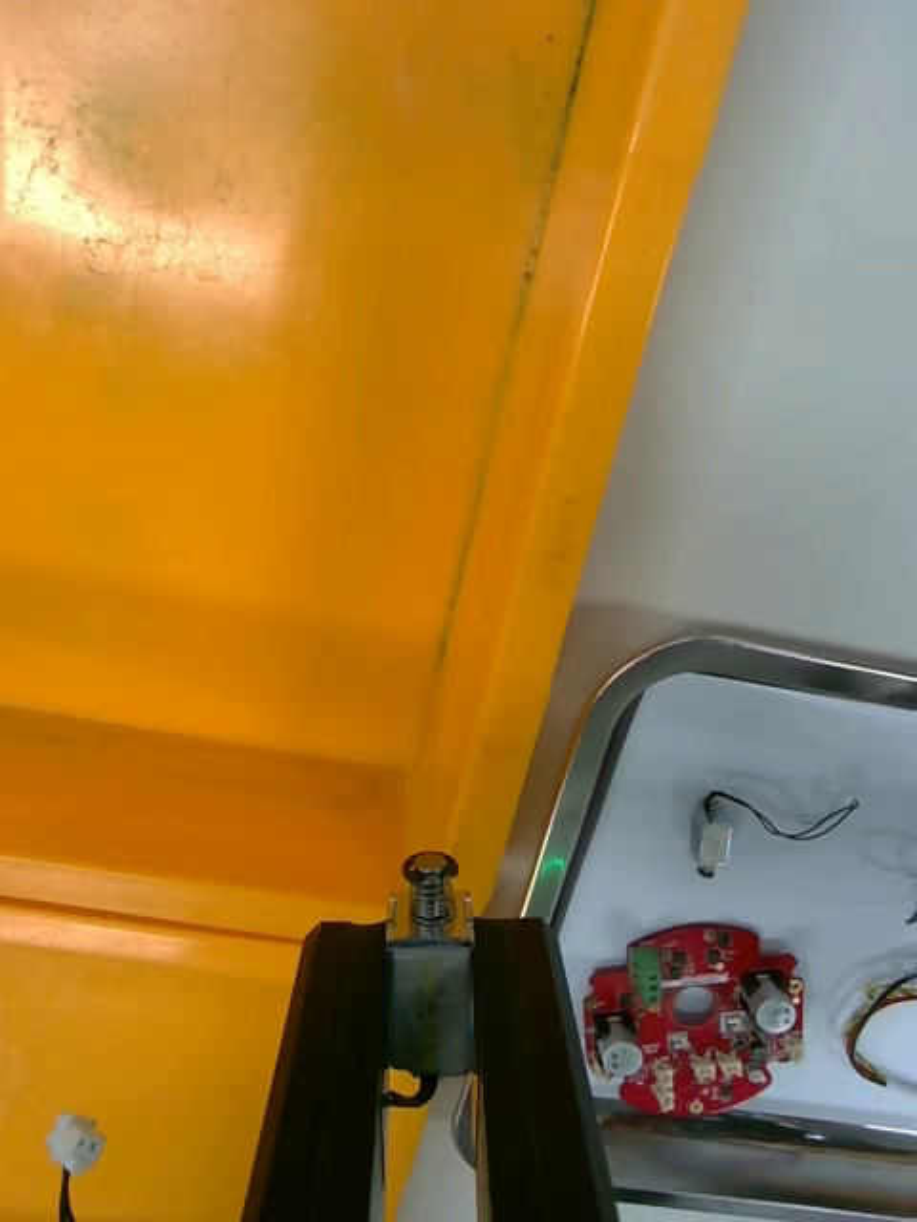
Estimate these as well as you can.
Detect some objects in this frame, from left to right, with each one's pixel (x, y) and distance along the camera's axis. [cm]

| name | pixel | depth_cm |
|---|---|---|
| white connector | [75, 1142] | 33.0 |
| yellow plastic bin | [323, 323] | 22.3 |
| red circuit board | [702, 1049] | 31.1 |
| small motor with wires | [713, 825] | 27.5 |
| metal tray | [759, 1163] | 32.9 |
| small motor with wires | [877, 1007] | 31.7 |

